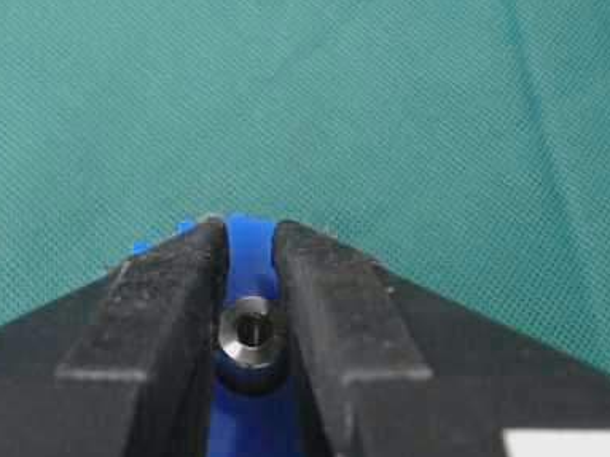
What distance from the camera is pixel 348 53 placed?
0.25 meters

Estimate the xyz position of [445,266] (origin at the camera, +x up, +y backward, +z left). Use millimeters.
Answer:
(-8, -228, -30)

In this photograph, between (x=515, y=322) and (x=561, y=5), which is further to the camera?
(x=561, y=5)

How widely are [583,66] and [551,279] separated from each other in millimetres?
59

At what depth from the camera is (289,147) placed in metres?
0.23

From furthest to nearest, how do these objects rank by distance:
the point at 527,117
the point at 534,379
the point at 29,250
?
the point at 527,117, the point at 29,250, the point at 534,379

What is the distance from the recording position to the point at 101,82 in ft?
0.77

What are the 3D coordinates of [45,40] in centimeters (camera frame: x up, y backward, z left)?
(4.4, -23.8, 6.0)

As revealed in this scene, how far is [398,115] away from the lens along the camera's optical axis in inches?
9.55

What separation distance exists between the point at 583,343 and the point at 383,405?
0.15 m

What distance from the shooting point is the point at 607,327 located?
22.7 cm

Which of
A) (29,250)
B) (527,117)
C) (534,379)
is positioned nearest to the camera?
(534,379)

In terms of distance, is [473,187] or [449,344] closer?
[449,344]

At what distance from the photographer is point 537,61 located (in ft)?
0.83

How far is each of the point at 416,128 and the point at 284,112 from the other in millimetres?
31

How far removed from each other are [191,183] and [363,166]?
1.55 inches

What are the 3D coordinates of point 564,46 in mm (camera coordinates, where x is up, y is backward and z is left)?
(45, -257, -64)

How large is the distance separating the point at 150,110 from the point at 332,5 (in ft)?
0.18

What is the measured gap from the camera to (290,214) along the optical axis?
0.23 metres

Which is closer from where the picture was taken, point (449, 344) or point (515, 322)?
point (449, 344)

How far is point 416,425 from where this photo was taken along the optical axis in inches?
3.11

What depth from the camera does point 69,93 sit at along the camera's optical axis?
0.23 meters

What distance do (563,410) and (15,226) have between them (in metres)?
0.16
